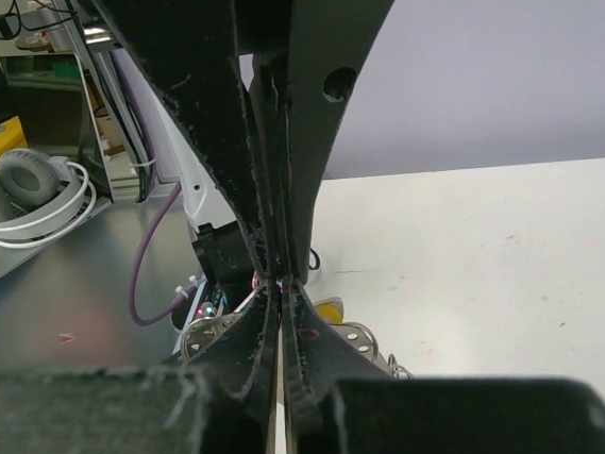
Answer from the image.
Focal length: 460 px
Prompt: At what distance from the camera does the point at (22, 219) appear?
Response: 66 centimetres

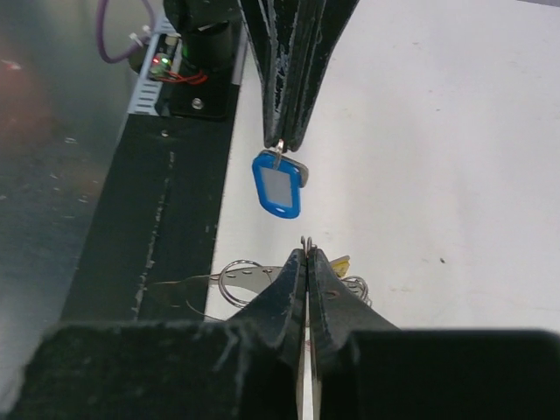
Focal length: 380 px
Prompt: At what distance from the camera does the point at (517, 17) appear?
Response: 61 centimetres

